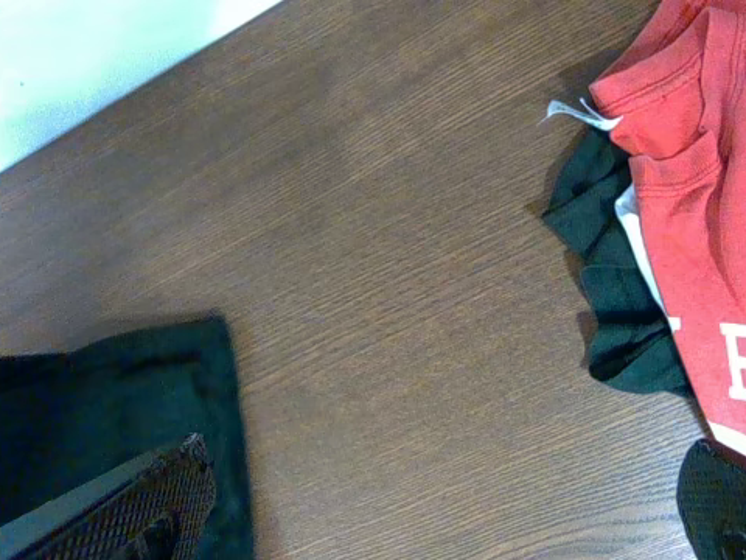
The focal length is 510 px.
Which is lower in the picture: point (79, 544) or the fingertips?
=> Point (79, 544)
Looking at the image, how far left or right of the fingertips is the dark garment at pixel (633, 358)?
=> Right 106 millimeters
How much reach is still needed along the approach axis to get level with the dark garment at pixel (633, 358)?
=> 172 millimeters
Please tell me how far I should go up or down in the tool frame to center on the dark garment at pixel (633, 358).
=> Down 89 millimeters
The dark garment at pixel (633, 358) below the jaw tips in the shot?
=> No
